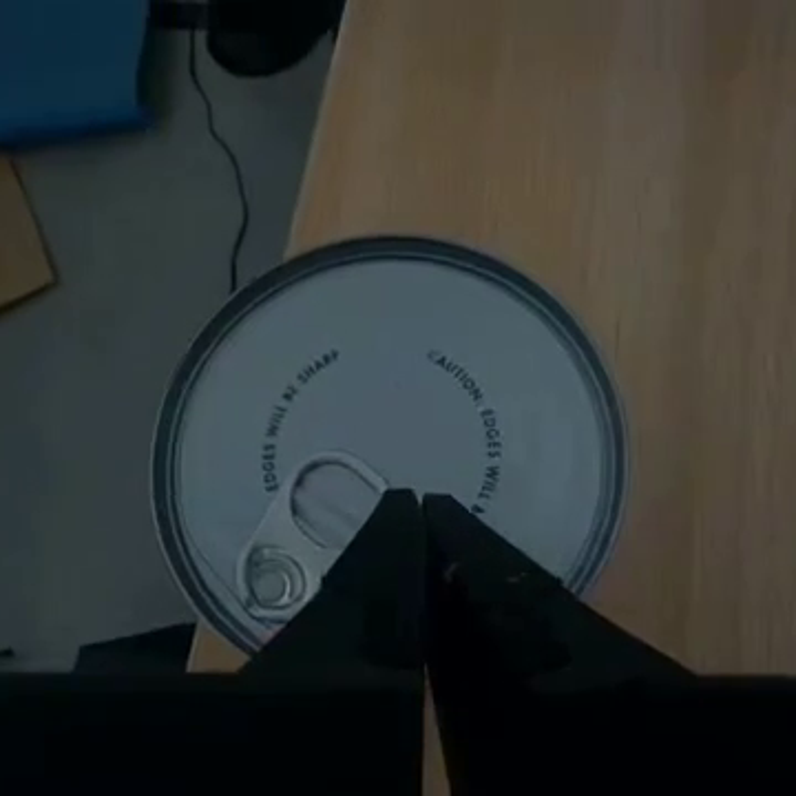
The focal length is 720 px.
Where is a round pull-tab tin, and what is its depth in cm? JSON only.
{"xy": [390, 368], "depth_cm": 12.3}
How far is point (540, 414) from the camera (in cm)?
12.0
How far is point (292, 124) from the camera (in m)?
1.410
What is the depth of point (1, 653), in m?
1.164
